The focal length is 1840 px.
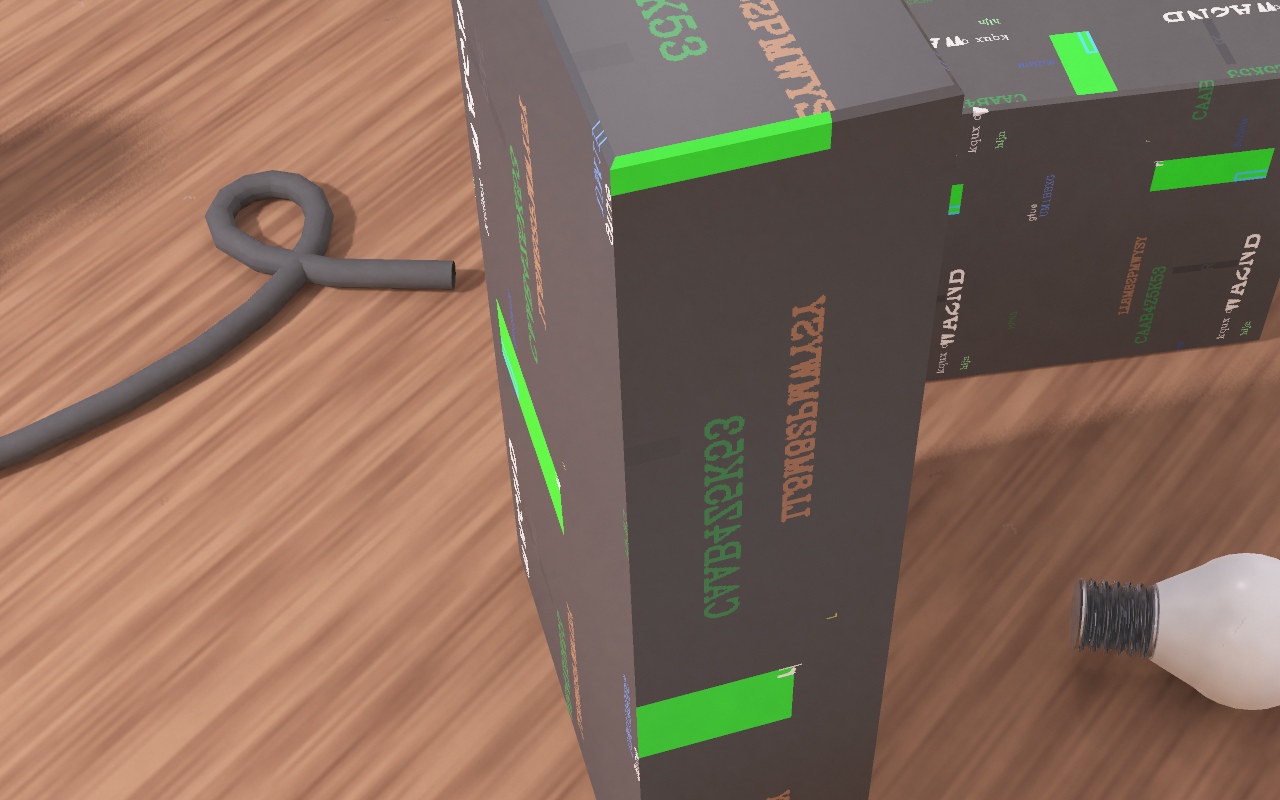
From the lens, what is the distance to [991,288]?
378mm

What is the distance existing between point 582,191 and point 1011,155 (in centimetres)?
17.5

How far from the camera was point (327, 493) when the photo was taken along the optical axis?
1.251 feet

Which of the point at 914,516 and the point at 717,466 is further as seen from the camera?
the point at 914,516

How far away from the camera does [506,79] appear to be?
231mm

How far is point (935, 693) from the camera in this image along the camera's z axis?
1.135ft

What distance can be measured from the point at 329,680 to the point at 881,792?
0.106 m

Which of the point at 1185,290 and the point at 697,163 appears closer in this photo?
the point at 697,163

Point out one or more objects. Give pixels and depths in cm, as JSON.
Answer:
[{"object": "bulb", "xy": [1194, 626], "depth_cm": 32.8}]

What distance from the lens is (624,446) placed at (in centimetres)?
20.8

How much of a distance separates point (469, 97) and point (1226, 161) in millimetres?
164

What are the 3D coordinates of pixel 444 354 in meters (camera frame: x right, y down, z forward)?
(-0.043, -0.010, 0.407)

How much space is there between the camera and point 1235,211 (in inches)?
14.61

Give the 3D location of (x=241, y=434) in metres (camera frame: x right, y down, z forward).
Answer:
(-0.085, 0.007, 0.393)

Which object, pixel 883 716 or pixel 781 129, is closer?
pixel 781 129

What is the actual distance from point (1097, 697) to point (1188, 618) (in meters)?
0.026

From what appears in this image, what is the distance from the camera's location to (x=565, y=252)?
8.53 inches

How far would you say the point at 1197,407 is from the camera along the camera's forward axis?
391 millimetres
